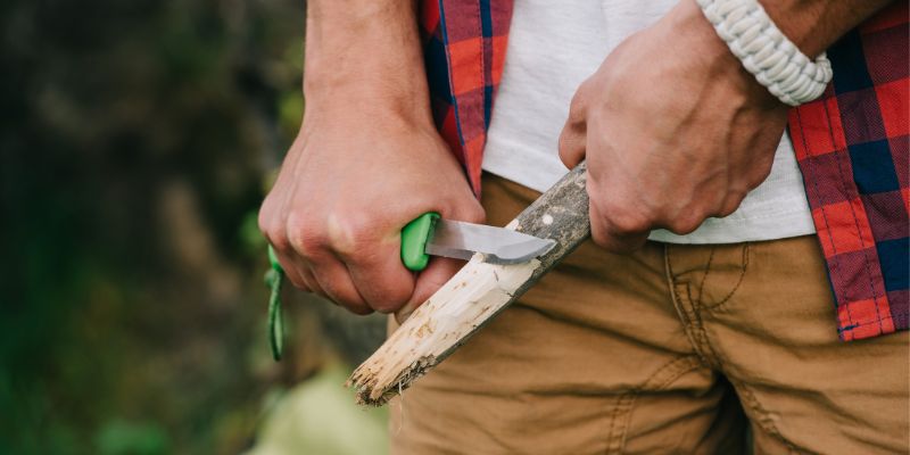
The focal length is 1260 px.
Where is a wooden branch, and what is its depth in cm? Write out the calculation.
Location: (474, 295)
Opposite edges: (358, 399), (586, 195)
Apparent size = √((586 - 358)² + (399 - 195)²) = 306 px
Physical size ≈ 15.3 cm
Depth = focal length · physical size / apparent size = 1260 · 15.3 / 306 = 63.0 cm
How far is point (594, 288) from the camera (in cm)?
71.2
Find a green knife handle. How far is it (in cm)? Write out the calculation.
Location: (418, 241)
Opposite edges: (410, 269), (427, 212)
Apparent size = √((427 - 410)² + (269 - 212)²) = 59 px
Physical size ≈ 3.2 cm
Depth = focal length · physical size / apparent size = 1260 · 3.2 / 59 = 68.3 cm
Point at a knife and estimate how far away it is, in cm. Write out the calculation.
Location: (465, 242)
Opposite edges: (402, 239), (553, 246)
Apparent size = √((553 - 402)² + (246 - 239)²) = 151 px
Physical size ≈ 7.9 cm
Depth = focal length · physical size / apparent size = 1260 · 7.9 / 151 = 65.9 cm
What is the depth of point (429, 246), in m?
0.670
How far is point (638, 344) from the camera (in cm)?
71.3
